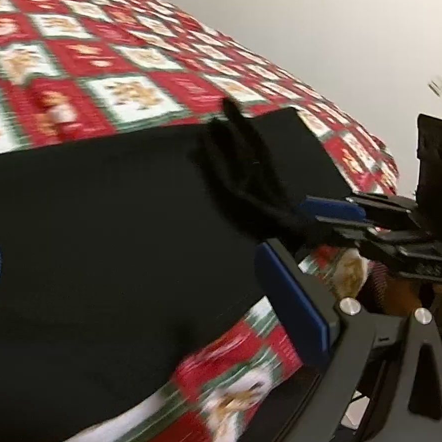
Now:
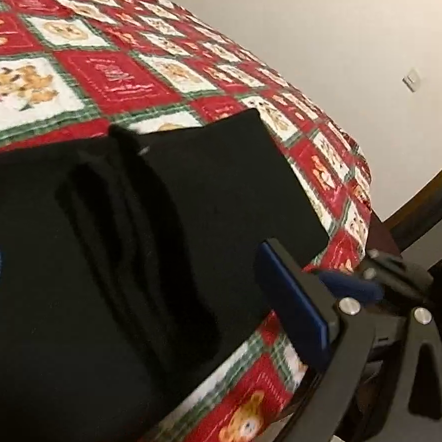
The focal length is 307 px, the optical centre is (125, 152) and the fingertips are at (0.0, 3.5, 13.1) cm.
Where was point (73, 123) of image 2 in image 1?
[179, 118]
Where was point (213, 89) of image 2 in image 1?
[263, 100]
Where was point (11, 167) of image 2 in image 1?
[156, 139]
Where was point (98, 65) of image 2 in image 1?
[180, 82]
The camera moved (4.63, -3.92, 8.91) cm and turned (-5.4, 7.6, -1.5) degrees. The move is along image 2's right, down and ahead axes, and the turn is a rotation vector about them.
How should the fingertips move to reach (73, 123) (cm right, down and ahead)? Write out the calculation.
In image 1: (179, 118)
Lens distortion: small
With the camera's turn undone = (179, 118) rotated by (5.4, -7.6, 1.5) degrees = (139, 90)
Disparity in x = 139 - 73 = 66 px
Pixels from centre = 139 - 125 = 14 px
Depth = (focal length · move right - pixels from centre · move ahead) / disparity = (307 · 4.63 - 14 · 8.91) / 66 = (1421.41 - 124.74) / 66 = 1296.67 / 66 = 19.6 cm
Right of the camera = (x - centre x) · depth / focal length = (73 - 125) · 19.6 / 307 = -3.3 cm
Down from the camera = (y - centre y) · depth / focal length = (123 - 152) · 19.6 / 307 = -1.9 cm
Offset = (right, down, depth) - fingertips = (-3.3, -1.9, 19.6) - (0.0, 3.5, 13.1) = (-3.3, -5.4, 6.5) cm
Would the fingertips close on that exact spot? no
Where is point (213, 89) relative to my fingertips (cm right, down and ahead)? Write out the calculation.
In image 1: (263, 100)
Lens distortion: too large to triangulate
Estimated depth ≈ 33.3 cm
Right of the camera ≈ 10.0 cm
Down from the camera ≈ -7.1 cm
Offset = (right, down, depth) - fingertips = (10.0, -7.1, 33.3) - (0.0, 3.5, 13.1) = (10.0, -10.6, 20.2) cm
Would the fingertips close on that exact spot? no
